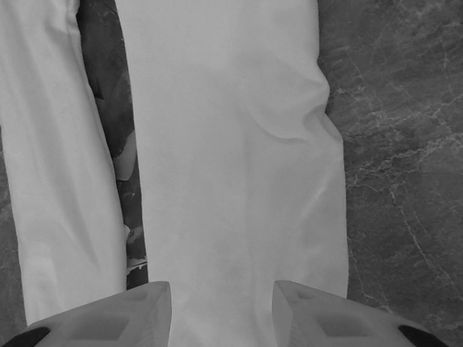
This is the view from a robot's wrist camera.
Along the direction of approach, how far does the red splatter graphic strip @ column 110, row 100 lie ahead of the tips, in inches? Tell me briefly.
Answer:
Close to 4.1 inches.
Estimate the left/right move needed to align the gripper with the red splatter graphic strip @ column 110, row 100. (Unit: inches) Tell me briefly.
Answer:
It comes to 2.5 inches left.
